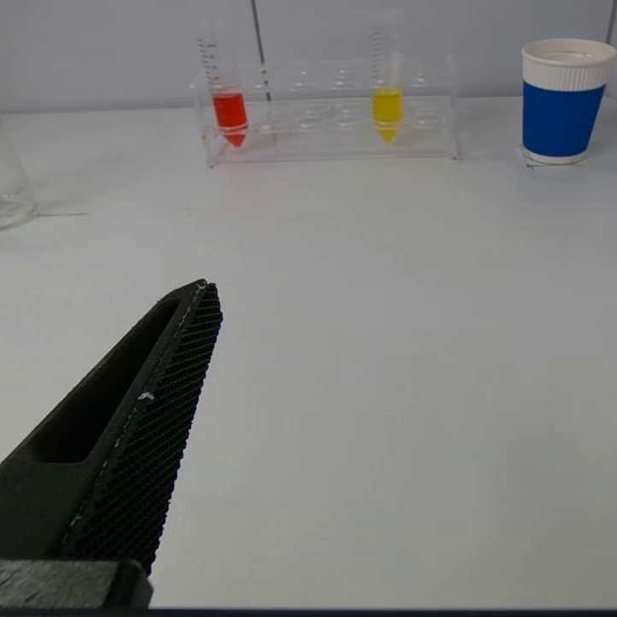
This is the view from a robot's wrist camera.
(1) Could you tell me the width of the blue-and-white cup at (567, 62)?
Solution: Approx. 64 millimeters.
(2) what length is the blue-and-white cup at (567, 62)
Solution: Approx. 108 millimeters.
